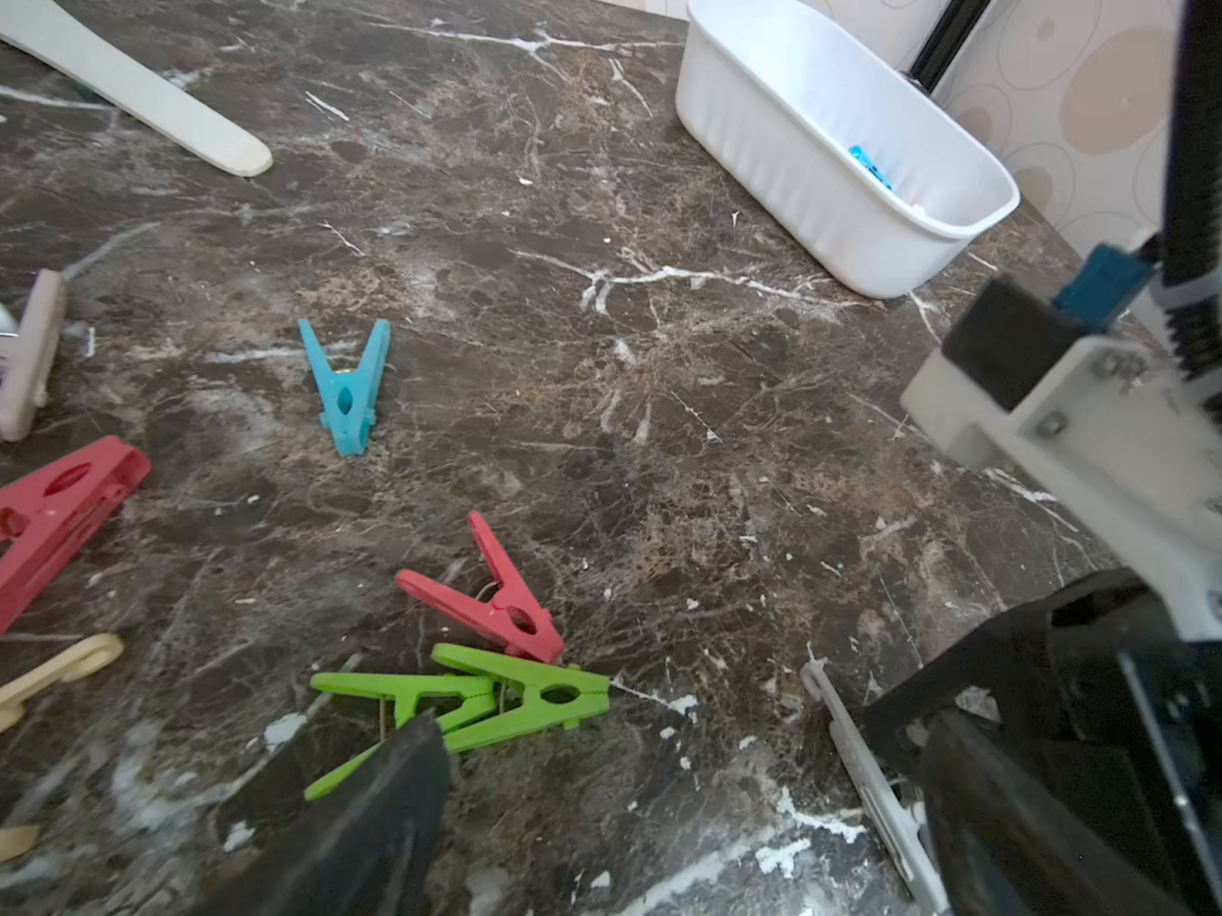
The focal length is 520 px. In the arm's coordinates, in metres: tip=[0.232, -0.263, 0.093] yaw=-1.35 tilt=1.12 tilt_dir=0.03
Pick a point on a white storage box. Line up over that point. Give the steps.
White storage box: pixel (761, 122)
Where the gripper would land: (584, 784)
Gap right in the image ~ 0.067 m
Gap up in the image ~ 0.333 m
Image right, in the arm's axes = (cos(yaw), sin(yaw)) = (cos(-1.35), sin(-1.35)) = (0.219, -0.976)
Image up, in the arm's axes = (-sin(yaw), cos(yaw)) = (0.976, 0.219)
Move = gap right * image right + gap up * image up = 0.067 * (0.219, -0.976) + 0.333 * (0.976, 0.219) = (0.340, 0.008) m
Goal = tip + move = (0.232, -0.263) + (0.340, 0.008) = (0.572, -0.255) m
Length of the move = sqrt(0.340**2 + 0.008**2) = 0.340 m
Lined up before the move (within 0.02 m)? 0.340 >= 0.02, so no
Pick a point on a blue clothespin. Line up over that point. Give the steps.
Blue clothespin: pixel (350, 388)
Where the gripper would land: (584, 784)
Gap right in the image ~ -0.100 m
Gap up in the image ~ 0.113 m
Image right, in the arm's axes = (cos(yaw), sin(yaw)) = (cos(-1.35), sin(-1.35)) = (0.219, -0.976)
Image up, in the arm's axes = (-sin(yaw), cos(yaw)) = (0.976, 0.219)
Move = gap right * image right + gap up * image up = -0.100 * (0.219, -0.976) + 0.113 * (0.976, 0.219) = (0.088, 0.122) m
Goal = tip + move = (0.232, -0.263) + (0.088, 0.122) = (0.320, -0.141) m
Length of the move = sqrt(0.088**2 + 0.122**2) = 0.150 m
Lined up before the move (within 0.02 m)? 0.150 >= 0.02, so no
